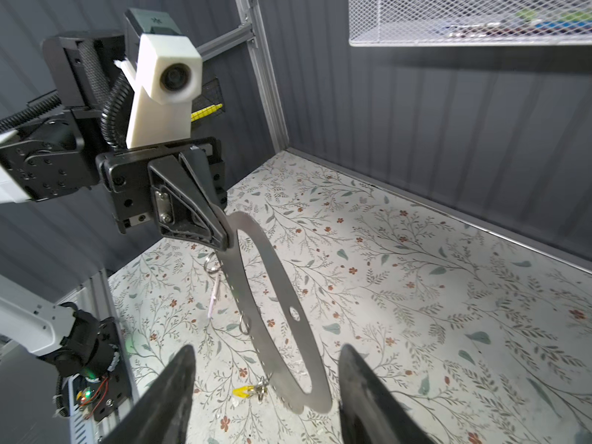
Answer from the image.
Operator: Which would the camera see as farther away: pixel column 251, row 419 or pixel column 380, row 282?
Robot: pixel column 380, row 282
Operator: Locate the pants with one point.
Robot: no pants in this image
